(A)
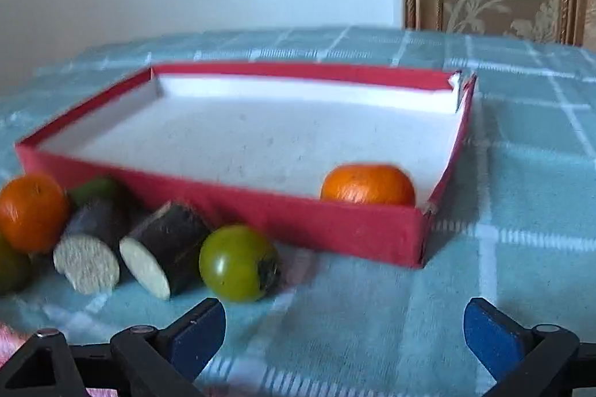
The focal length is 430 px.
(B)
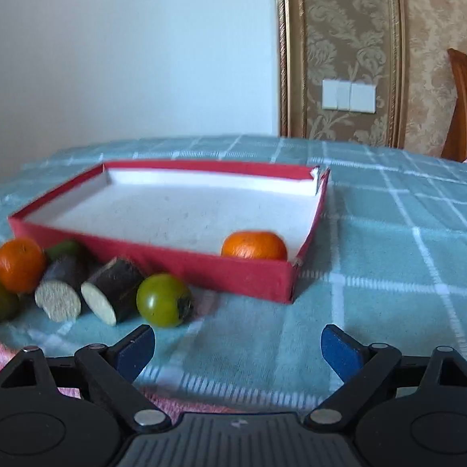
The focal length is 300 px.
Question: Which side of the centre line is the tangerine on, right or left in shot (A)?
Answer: left

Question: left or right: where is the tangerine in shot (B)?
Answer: left

